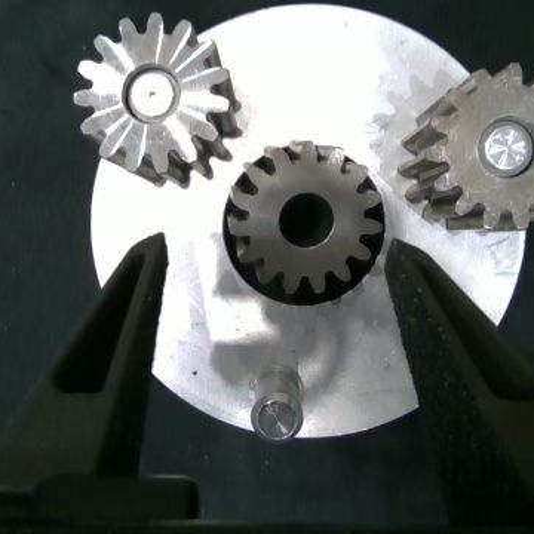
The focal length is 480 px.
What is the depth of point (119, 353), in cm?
8.4
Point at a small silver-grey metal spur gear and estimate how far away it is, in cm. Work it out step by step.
Position in the image: (491, 141)
Opposite edges: (496, 73), (496, 229)
Apparent size = 229 - 73 = 156 px
True size ≈ 4.0 cm
Distance from the camera = focal length × true size / apparent size = 480 × 4.0 / 156 = 12.3 cm
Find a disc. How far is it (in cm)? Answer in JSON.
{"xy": [340, 74], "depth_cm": 14.9}
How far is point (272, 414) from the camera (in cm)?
12.9
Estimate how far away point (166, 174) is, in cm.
12.8
